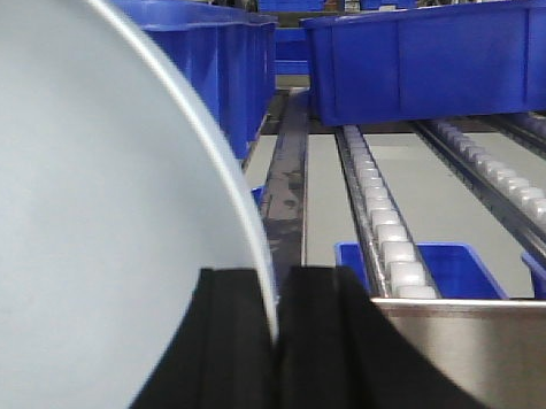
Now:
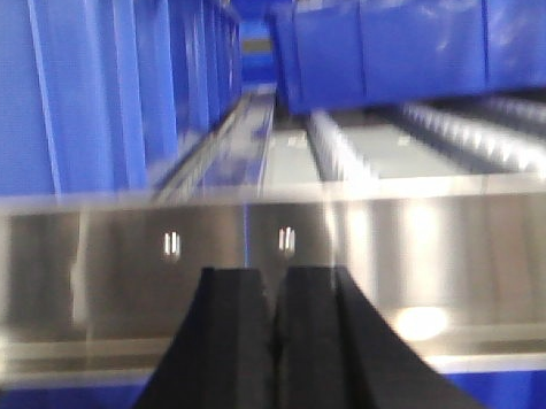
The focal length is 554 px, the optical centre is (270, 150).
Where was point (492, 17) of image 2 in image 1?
[534, 37]
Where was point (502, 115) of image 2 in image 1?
[538, 138]
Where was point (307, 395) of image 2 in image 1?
on the gripper
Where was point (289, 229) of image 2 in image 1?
hidden
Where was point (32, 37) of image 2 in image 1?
hidden
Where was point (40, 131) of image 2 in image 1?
hidden
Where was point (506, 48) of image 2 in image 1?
out of view
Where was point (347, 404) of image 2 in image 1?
on the gripper
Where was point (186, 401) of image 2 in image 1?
on the gripper
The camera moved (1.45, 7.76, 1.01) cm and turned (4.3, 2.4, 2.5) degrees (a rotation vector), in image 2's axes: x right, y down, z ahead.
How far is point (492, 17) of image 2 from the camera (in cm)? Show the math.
Match in image 1: (534, 37)
Lens distortion: small
With the camera's turn undone = (534, 37) rotated by (-4.3, -2.4, -2.5) degrees = (499, 71)
Parallax in y = 71 - 17 = 54 px
Pixels from centre = 71 - 150 = -79 px
Depth = (focal length × move down - pixels from centre × move ahead) / parallax = (554 × 7.76 - (-79) × 1.01) / 54 = (4299.04 - (-79.79)) / 54 = 4378.83 / 54 = 81.1 cm
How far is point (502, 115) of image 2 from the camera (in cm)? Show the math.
Match in image 1: (538, 138)
Lens distortion: small
With the camera's turn undone = (538, 138) rotated by (-4.3, -2.4, -2.5) degrees = (510, 168)
Parallax in y = 168 - 115 = 53 px
Pixels from centre = 168 - 150 = 18 px
Depth = (focal length × move down - pixels from centre × move ahead) / parallax = (554 × 7.76 - 18 × 1.01) / 53 = (4299.04 - 18.18) / 53 = 4280.86 / 53 = 80.8 cm
